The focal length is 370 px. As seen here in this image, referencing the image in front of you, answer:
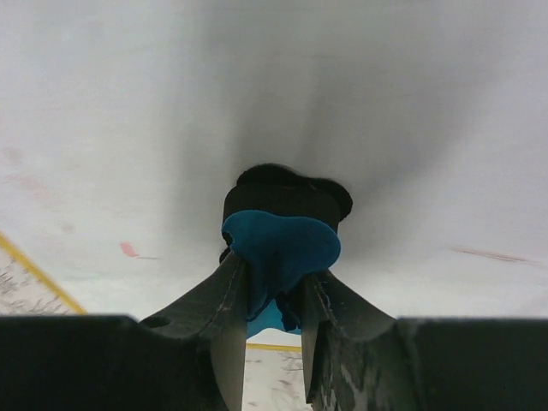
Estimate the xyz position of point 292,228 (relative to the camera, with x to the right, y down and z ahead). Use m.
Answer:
(0.005, 0.007, 0.110)

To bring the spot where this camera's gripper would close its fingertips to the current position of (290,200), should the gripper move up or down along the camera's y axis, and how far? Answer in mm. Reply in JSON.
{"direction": "up", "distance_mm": 21}

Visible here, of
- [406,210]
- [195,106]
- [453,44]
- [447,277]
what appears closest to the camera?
[453,44]

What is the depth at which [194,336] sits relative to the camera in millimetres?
61

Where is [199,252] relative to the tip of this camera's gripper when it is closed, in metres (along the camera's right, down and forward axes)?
(-0.033, 0.002, 0.015)

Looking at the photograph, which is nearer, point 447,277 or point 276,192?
point 276,192

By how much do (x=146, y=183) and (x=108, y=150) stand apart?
1.8 cm

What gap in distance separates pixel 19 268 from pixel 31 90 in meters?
0.226

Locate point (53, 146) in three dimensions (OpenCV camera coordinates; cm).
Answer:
(-7.3, -2.0, 12.3)

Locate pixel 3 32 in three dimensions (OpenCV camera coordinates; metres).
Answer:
(-0.069, -0.044, 0.095)

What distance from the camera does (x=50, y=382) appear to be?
3.1cm

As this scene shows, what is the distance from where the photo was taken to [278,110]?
10.4 centimetres

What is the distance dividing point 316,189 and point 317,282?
32mm

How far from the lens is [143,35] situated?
3.55 inches

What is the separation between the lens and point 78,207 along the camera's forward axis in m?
0.150

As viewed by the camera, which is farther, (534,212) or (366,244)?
(366,244)

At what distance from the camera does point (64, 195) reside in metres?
0.144

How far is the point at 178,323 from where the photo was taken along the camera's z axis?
2.94 inches

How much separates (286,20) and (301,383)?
0.248 m

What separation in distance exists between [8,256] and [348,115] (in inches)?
11.46

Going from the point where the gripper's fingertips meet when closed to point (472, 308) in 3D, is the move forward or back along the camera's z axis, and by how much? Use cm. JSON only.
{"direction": "forward", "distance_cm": 3.0}

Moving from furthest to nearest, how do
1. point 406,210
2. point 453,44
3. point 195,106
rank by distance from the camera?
point 406,210 → point 195,106 → point 453,44

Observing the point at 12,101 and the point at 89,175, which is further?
the point at 89,175

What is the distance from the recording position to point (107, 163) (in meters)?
0.127

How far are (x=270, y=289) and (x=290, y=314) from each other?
0.046ft

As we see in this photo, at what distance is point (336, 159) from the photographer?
114 mm

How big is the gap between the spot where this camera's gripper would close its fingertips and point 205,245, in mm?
31
